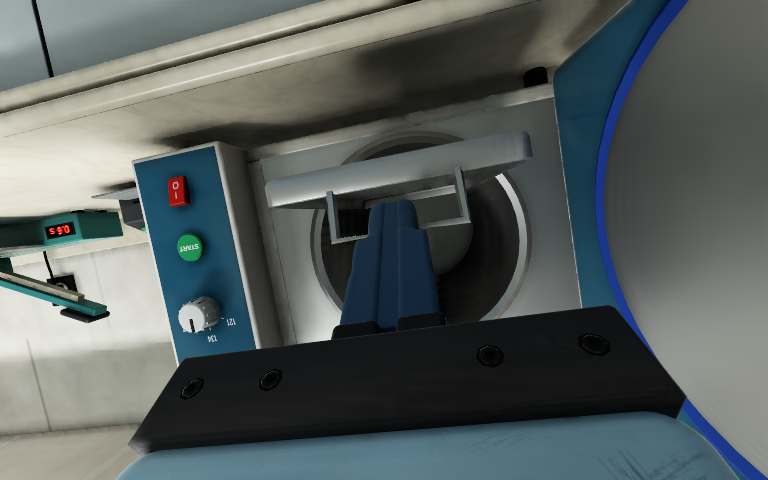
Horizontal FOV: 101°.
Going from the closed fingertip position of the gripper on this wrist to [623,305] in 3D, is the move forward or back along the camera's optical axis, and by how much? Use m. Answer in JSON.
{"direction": "forward", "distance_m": 0.056}

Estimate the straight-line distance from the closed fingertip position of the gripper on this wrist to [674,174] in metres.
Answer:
0.139

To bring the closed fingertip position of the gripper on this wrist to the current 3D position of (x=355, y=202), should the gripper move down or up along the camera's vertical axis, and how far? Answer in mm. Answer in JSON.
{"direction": "up", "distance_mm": 43}

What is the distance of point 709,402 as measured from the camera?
6.22 inches

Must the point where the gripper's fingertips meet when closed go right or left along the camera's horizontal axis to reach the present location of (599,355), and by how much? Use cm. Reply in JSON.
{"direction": "right", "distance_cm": 3.0}

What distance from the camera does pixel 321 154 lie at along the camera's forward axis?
1.126ft

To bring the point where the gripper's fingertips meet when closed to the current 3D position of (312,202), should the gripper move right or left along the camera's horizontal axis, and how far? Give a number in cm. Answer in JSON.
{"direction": "left", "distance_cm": 6.4}

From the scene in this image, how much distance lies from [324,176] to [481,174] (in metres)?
0.176

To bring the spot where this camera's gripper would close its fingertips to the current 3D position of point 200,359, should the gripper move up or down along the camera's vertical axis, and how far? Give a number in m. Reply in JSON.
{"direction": "down", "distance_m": 0.034}

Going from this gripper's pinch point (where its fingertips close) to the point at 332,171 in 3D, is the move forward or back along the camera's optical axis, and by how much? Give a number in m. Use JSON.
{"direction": "forward", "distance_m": 0.022}

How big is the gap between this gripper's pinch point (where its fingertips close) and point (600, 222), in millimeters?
156

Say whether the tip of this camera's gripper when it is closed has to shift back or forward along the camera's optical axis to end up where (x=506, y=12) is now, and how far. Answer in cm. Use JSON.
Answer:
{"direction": "forward", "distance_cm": 6.1}

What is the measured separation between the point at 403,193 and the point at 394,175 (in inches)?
11.23

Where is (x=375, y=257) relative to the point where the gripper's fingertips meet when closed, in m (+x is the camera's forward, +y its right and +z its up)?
(-0.044, -0.009, -0.012)

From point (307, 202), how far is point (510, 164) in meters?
0.146

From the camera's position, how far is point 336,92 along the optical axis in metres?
0.296

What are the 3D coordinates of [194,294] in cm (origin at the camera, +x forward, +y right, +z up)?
(32.6, -19.4, -5.6)

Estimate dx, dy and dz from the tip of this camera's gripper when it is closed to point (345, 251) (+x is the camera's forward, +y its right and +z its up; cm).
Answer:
(29.8, -6.1, -2.3)

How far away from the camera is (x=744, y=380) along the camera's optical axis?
0.456ft

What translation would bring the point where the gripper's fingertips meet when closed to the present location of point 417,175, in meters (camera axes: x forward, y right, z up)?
(0.016, 0.012, 0.028)
